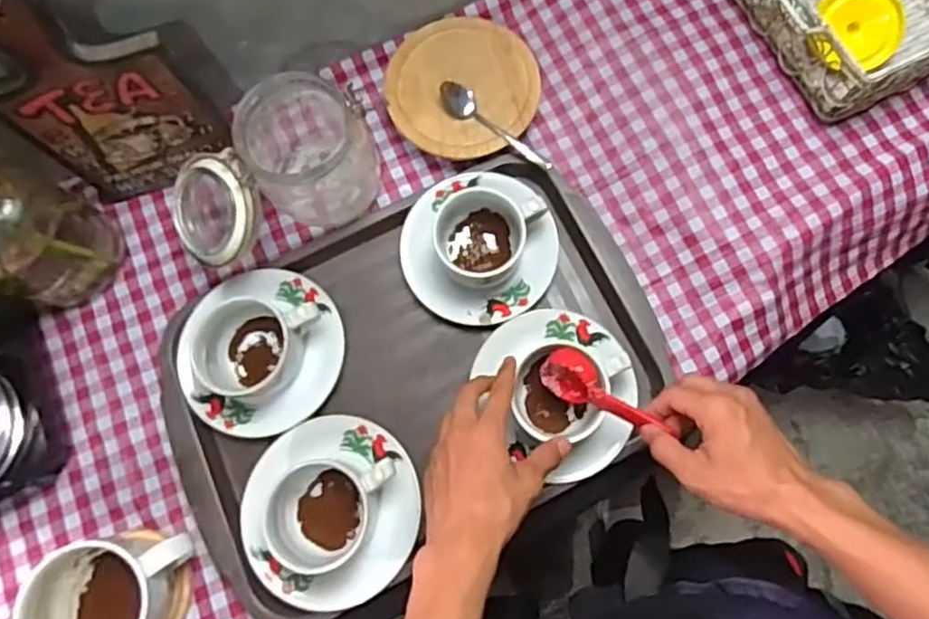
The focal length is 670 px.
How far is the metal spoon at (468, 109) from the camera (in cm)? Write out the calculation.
Opposite edges: (439, 97), (551, 163)
Actual size parallel to the image plane ≈ 12.4 cm
Apparent size = sqrt((551 - 439)^2 + (163 - 97)^2) = 130 px
Distance from the camera = focal length * actual size / apparent size = 670 * 12.4 / 130 = 63.9 cm
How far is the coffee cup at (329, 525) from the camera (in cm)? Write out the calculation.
Opposite edges: (273, 558), (396, 460)
Actual size parallel to the image plane ≈ 13.0 cm
Apparent size = sqrt((396 - 273)^2 + (558 - 460)^2) = 157 px
Distance from the camera = focal length * actual size / apparent size = 670 * 13.0 / 157 = 55.5 cm
